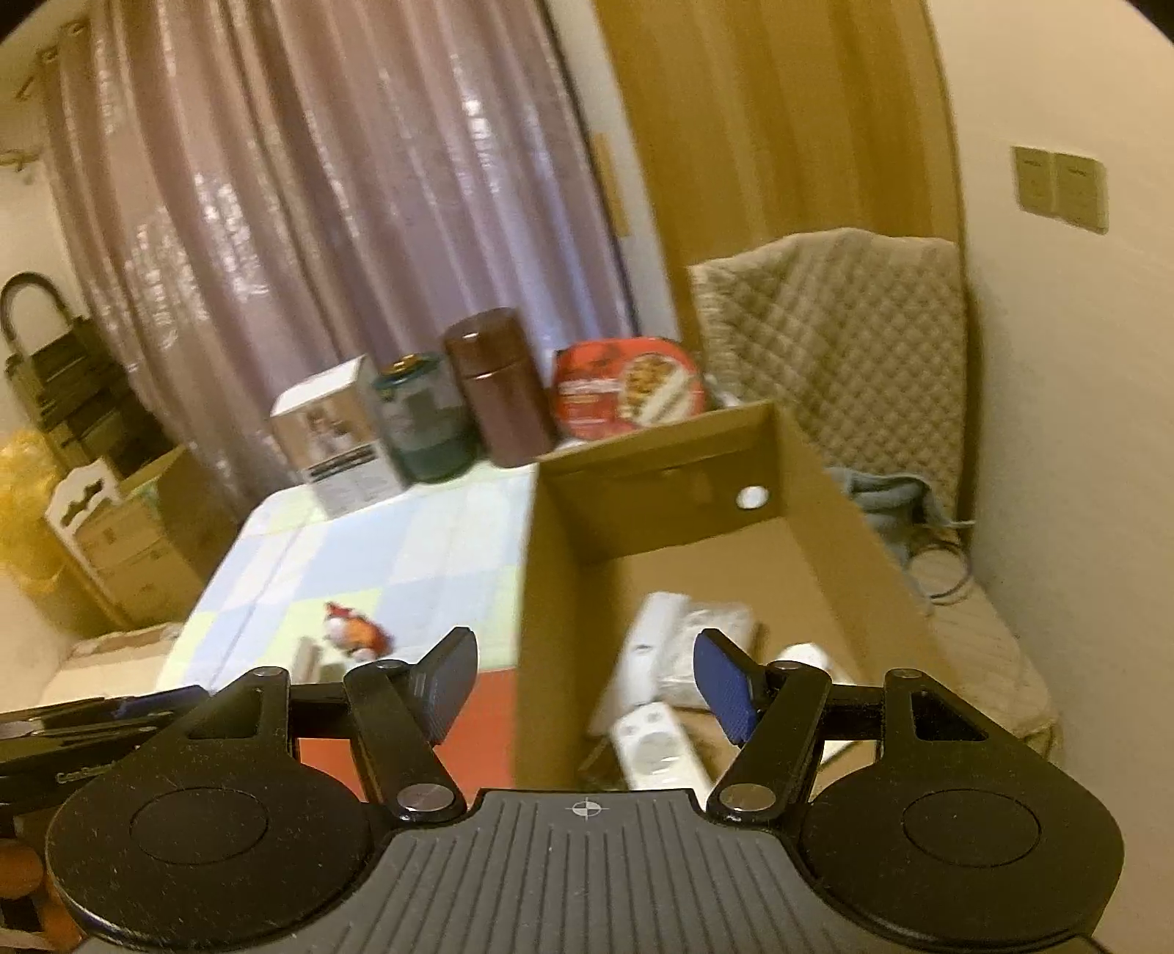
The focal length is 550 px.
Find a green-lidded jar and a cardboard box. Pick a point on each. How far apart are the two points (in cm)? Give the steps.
Green-lidded jar: pixel (425, 412), depth ~ 70.5 cm
Cardboard box: pixel (328, 422), depth ~ 68.1 cm
Offset in the image plane ~ 13.5 cm
Depth offset = 70.5 - 68.1 = 2.4 cm
Distance = sqrt(offset in the image plane**2 + depth offset**2) = sqrt(13.5**2 + 2.4**2) = 13.7 cm
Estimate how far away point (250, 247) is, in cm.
133.3
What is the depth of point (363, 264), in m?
1.382
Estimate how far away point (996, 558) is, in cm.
78.7
